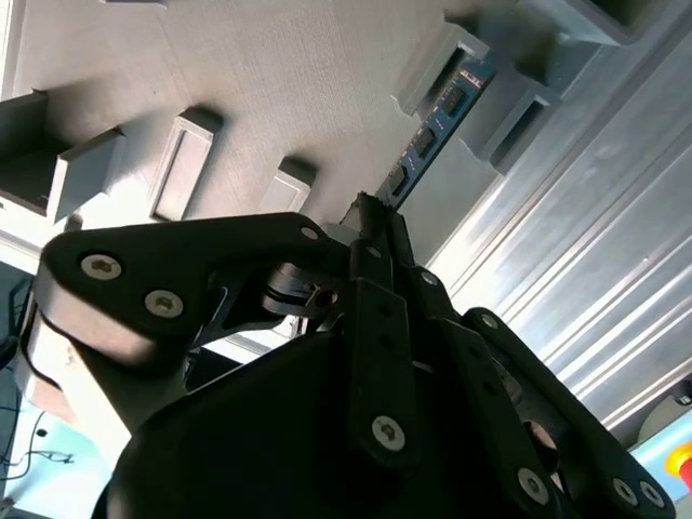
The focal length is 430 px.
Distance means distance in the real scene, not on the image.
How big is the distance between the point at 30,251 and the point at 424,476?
0.26m

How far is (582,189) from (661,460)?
0.565 feet

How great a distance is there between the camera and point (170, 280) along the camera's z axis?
82 millimetres

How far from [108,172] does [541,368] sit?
200 mm

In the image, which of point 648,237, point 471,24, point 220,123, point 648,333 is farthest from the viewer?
point 648,333

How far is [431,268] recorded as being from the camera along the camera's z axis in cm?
23.2

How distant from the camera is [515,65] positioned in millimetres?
175

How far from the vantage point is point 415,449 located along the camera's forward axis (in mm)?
67

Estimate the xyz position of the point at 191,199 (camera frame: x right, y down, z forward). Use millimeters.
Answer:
(-75, -28, 209)

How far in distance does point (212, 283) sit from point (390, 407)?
1.79 inches

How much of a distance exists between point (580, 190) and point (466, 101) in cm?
10.1

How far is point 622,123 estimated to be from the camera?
0.620ft

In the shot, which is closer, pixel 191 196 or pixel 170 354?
pixel 170 354

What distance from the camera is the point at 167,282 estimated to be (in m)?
0.08

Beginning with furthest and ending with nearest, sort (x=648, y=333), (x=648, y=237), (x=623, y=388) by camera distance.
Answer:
(x=623, y=388), (x=648, y=333), (x=648, y=237)

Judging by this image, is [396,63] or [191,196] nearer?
[396,63]

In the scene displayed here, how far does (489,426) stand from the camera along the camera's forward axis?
0.07m

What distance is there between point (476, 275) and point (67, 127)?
215 millimetres

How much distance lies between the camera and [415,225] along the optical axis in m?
0.21

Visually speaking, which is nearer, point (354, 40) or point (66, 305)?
point (66, 305)

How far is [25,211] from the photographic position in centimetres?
17.6

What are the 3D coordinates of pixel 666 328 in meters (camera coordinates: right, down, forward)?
(0.189, 0.042, 0.248)

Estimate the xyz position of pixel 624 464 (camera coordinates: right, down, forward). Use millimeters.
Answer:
(60, 44, 90)
